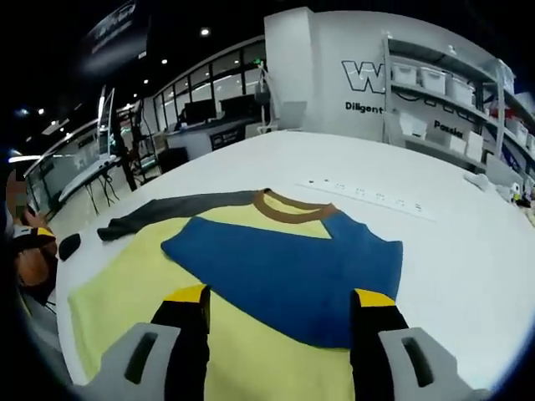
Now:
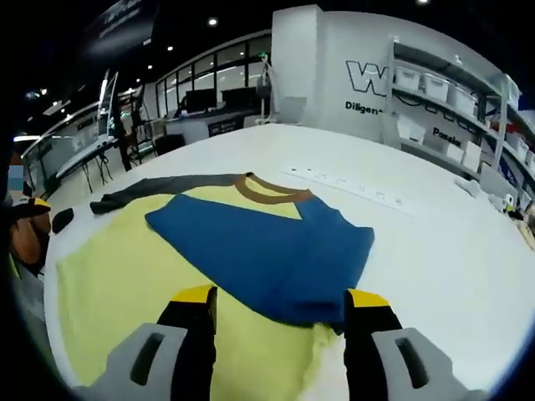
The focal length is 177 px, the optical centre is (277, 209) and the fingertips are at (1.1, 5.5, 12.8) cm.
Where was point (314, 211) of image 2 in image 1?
[342, 228]
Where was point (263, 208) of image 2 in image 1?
[288, 228]
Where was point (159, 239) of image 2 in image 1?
[179, 269]
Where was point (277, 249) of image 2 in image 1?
[311, 275]
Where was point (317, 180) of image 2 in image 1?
[335, 192]
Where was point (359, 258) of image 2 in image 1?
[394, 275]
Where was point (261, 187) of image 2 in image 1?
[281, 204]
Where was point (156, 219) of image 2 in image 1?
[174, 247]
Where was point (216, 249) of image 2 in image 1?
[246, 279]
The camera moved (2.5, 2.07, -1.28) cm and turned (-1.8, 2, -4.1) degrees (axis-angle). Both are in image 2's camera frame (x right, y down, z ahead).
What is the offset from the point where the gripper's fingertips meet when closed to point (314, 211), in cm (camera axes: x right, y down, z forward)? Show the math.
Match in image 1: (342, 228)
Lens distortion: too large to triangulate
Estimated depth ≈ 24.3 cm
Right of the camera ≈ 5.2 cm
Down from the camera ≈ 0.4 cm
From the fingertips = (right, down, depth) - fingertips = (5.2, 0.4, 24.3) - (1.1, 5.5, 12.8) = (4.1, -5.1, 11.5) cm
Would closing now pinch that exact spot? no
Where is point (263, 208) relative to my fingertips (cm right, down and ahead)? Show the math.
Match in image 1: (288, 228)
Lens distortion: small
Corrected for the turn = (288, 228) rotated by (1.8, -2, 4.1) degrees = (281, 223)
Disparity in x = 281 - 263 = 18 px
Pixels from centre = 281 - 277 = 4 px
Depth = (focal length × move right - pixels from centre × move ahead) / disparity = (177 × 2.5 - 4 × (-1.28)) / 18 = (442.5 - (-5.12)) / 18 = 447.62 / 18 = 24.9 cm
Right of the camera = (x - centre x) × depth / focal length = (263 - 277) × 24.9 / 177 = -2.0 cm
Down from the camera = (y - centre y) × depth / focal length = (208 - 209) × 24.9 / 177 = -0.1 cm
From the fingertips = (right, down, depth) - fingertips = (-2.0, -0.1, 24.9) - (1.1, 5.5, 12.8) = (-3.1, -5.6, 12.1) cm
Would closing now pinch that exact spot? no
